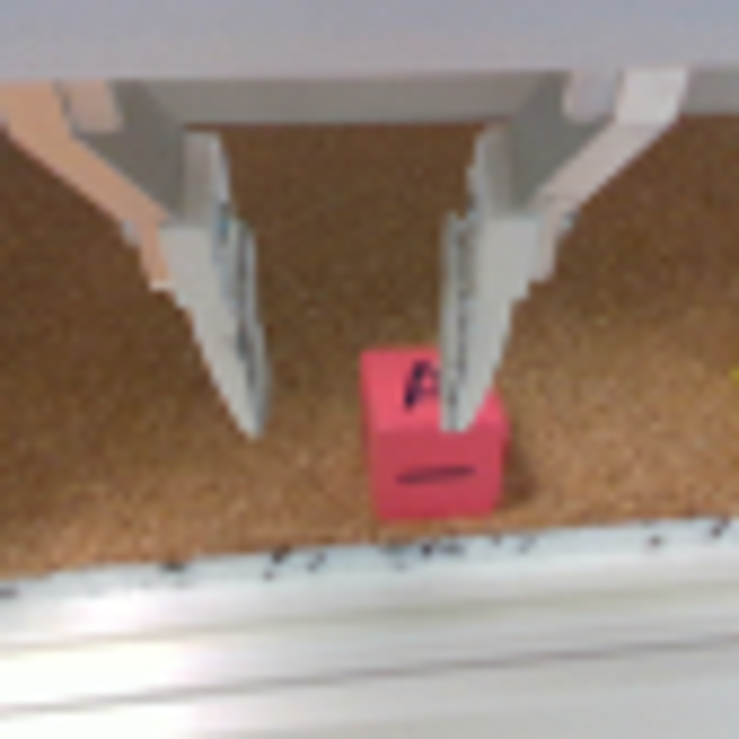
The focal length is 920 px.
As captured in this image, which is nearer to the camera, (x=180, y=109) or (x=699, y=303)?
(x=699, y=303)

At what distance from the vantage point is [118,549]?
243mm

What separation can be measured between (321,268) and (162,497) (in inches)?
5.42

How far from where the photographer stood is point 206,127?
1.600ft

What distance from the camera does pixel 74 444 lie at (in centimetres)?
27.7

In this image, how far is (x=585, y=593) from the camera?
0.831 feet

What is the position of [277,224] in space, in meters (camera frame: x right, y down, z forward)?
(-0.043, -0.063, 0.398)

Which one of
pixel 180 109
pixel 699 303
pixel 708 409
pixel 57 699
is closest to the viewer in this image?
pixel 57 699

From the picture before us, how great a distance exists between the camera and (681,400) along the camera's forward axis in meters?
0.303

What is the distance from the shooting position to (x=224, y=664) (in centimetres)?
23.2

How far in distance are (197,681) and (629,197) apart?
299 millimetres

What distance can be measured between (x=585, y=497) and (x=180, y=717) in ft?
0.404

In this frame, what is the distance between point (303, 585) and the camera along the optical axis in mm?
254

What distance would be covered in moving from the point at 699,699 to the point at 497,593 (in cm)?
5.5

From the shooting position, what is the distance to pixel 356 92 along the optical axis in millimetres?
487

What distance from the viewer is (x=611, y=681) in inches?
9.12

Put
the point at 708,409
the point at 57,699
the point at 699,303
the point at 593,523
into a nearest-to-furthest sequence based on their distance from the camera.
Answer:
the point at 57,699, the point at 593,523, the point at 708,409, the point at 699,303

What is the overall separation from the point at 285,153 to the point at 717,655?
313 millimetres

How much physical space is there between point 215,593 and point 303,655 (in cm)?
3.1

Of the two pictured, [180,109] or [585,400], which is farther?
[180,109]

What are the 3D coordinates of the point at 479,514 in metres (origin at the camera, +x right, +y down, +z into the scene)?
(0.028, 0.040, 0.257)

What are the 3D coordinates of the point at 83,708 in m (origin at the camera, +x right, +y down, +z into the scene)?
(-0.070, 0.080, 0.222)

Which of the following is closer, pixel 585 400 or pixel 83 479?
pixel 83 479
